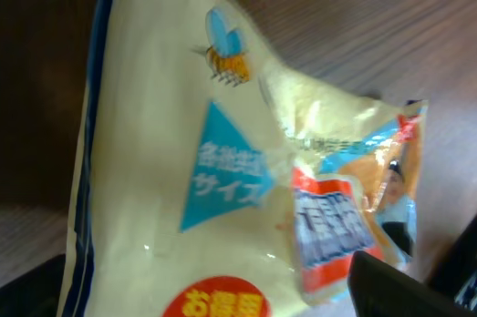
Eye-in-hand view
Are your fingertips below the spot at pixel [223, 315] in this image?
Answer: No
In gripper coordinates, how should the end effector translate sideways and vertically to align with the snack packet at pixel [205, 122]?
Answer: Left: 0.001 meters / up: 0.044 meters
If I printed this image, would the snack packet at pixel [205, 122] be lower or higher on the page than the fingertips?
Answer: Higher
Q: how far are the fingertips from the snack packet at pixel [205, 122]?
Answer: Around 0.047 meters
